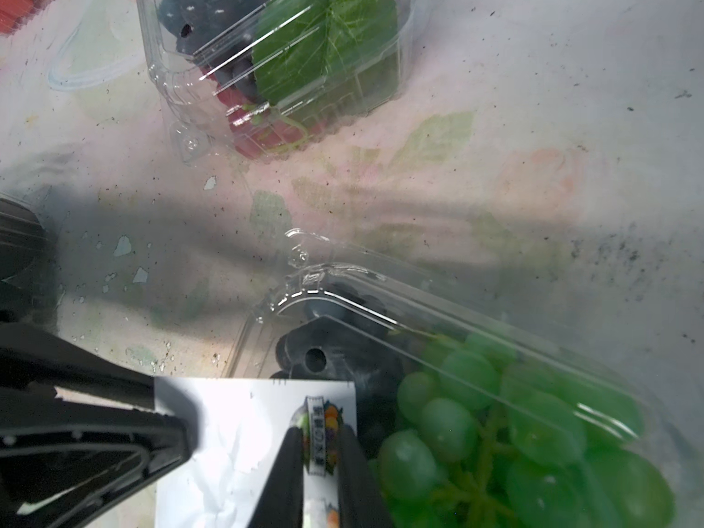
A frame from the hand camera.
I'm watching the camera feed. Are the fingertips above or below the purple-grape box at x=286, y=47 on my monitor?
The fingertips appear below the purple-grape box at x=286, y=47 in the shot.
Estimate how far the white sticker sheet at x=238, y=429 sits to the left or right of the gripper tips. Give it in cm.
Looks like 2.7 centimetres to the left.
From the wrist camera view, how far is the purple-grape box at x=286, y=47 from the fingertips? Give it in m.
0.155 metres away.
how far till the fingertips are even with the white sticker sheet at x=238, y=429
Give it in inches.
Roughly 0.4 inches.
